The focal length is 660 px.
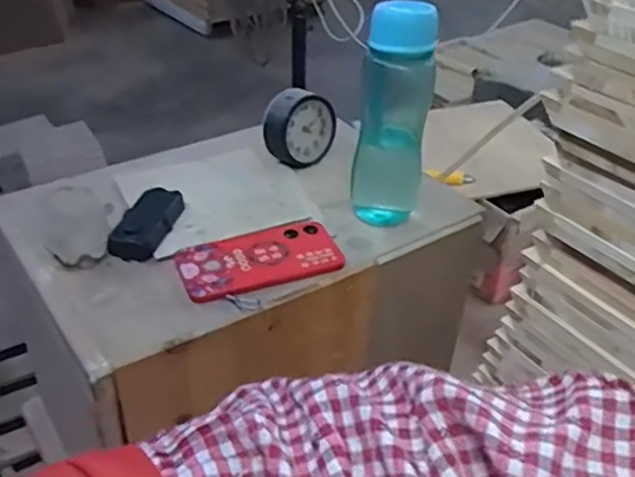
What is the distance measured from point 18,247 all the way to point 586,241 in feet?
1.784

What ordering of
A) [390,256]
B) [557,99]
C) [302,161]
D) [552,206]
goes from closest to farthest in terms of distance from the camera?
[557,99]
[552,206]
[390,256]
[302,161]

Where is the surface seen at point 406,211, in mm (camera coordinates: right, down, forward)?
(105, -31, 778)

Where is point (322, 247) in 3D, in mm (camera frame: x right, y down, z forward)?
(6, 9, 708)

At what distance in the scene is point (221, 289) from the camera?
2.125 feet

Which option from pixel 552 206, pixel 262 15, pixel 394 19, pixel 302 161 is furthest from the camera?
pixel 262 15

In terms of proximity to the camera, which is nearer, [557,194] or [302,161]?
[557,194]

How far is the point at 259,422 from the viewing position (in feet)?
0.790

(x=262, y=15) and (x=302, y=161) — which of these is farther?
(x=262, y=15)

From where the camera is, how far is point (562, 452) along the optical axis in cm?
22.0

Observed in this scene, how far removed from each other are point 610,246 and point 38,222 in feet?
1.782

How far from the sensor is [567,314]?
57.4cm

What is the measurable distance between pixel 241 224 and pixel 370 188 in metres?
0.155

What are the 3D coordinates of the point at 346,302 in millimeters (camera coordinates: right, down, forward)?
(31, 69, 712)

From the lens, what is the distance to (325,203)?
31.53 inches

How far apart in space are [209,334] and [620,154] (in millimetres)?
366

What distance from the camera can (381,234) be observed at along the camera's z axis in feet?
2.486

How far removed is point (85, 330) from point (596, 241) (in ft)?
1.448

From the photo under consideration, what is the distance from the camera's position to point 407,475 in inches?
8.71

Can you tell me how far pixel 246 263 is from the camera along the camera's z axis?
0.675 metres

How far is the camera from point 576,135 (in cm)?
48.1

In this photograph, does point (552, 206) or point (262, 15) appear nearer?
point (552, 206)

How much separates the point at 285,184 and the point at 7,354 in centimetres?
142.1
